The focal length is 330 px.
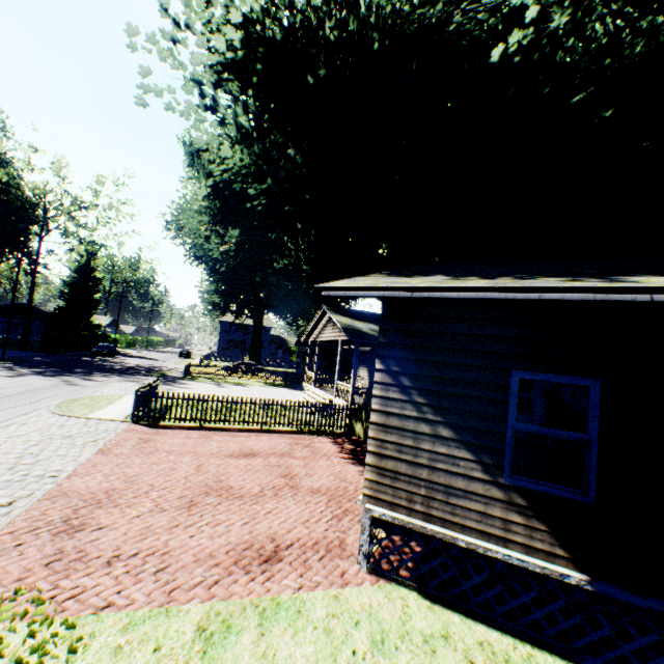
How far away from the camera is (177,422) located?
13.8m

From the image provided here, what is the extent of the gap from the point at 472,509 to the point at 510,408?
1596 mm

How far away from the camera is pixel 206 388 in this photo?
24.8 metres

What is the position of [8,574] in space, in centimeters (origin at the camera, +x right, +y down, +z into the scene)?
(-442, 331, 454)

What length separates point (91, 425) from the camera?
38.4 feet

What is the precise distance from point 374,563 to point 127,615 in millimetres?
3531

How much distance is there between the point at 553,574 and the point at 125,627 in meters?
5.32

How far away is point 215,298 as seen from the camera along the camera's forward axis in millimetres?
53250

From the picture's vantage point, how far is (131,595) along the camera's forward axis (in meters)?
4.42

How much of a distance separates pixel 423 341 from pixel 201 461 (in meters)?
7.65

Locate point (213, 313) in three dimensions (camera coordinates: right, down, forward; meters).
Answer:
(-21.18, -3.24, 59.19)

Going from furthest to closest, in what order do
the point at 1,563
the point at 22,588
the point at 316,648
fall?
the point at 1,563, the point at 22,588, the point at 316,648

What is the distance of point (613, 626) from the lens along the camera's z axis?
13.4 feet

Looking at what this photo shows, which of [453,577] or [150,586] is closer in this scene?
[150,586]

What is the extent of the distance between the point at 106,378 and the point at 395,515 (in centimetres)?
2559

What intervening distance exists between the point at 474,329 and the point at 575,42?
29.2 feet

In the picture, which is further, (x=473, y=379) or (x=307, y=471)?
(x=307, y=471)

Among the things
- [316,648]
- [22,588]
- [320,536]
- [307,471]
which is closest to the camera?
[316,648]

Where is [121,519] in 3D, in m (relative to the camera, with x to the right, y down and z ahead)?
(-3.92, 3.49, 6.19)

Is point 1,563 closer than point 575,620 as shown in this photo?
No

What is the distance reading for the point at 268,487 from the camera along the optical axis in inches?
330

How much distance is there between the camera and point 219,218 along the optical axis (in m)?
14.8

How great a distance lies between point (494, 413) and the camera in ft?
16.0
